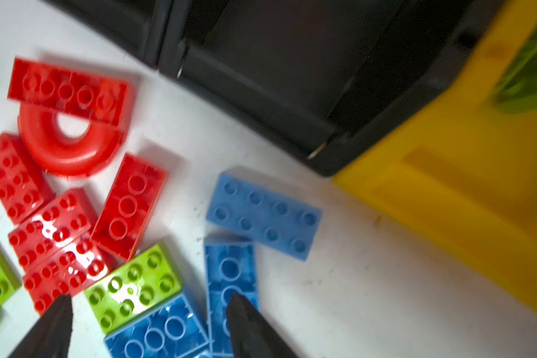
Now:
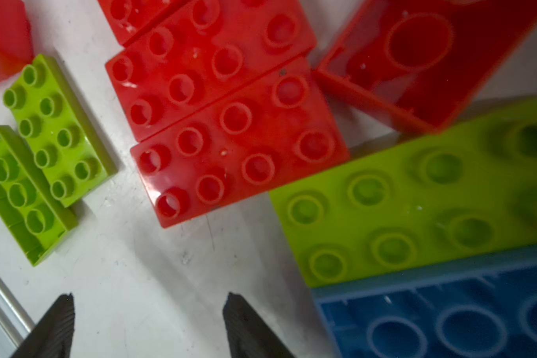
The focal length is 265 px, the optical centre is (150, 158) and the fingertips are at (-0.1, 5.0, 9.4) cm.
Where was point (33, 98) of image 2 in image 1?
out of view
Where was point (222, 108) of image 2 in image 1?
[60, 254]
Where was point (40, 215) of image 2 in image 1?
out of view
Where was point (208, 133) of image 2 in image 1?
[56, 266]
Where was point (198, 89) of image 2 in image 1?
[49, 246]
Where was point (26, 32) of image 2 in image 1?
out of view
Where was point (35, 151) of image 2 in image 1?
out of view
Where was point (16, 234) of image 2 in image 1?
out of view
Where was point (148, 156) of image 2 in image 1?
[29, 280]
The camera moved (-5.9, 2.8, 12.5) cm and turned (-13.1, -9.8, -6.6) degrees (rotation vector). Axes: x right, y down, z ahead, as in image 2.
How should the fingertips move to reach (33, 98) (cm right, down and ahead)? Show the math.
Match in image 1: out of view, so can't triangulate
Estimated depth ≈ 12.7 cm
Right of the camera ≈ -5.6 cm
Down from the camera ≈ -2.7 cm
Offset = (right, down, depth) - fingertips = (-5.6, -2.7, 12.7) - (-0.1, 5.0, 9.4) = (-5.5, -7.7, 3.3) cm
Would closing now pinch that exact spot? no
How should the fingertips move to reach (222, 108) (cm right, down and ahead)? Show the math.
Match in image 1: (60, 254)
Lens distortion: small
Without the rotation = (60, 254) rotated by (13.1, 9.8, 6.6) degrees = (105, 180)
Shift in x = 105 - 222 = -117 px
Pixels from centre = 105 - 150 = -45 px
Depth = (focal length · move right - pixels from centre · move ahead) / shift = (265 · (-5.9) - (-45) · 12.5) / (-117) = (-1563.5 - (-562.5)) / (-117) = -1001 / (-117) = 8.6 cm
Right of the camera = (x - centre x) · depth / focal length = (222 - 150) · 8.6 / 265 = 2.3 cm
Down from the camera = (y - centre y) · depth / focal length = (108 - 158) · 8.6 / 265 = -1.6 cm
Offset = (right, down, depth) - fingertips = (2.3, -1.6, 8.6) - (-0.1, 5.0, 9.4) = (2.4, -6.6, -0.8) cm
Would closing now pinch that exact spot? no
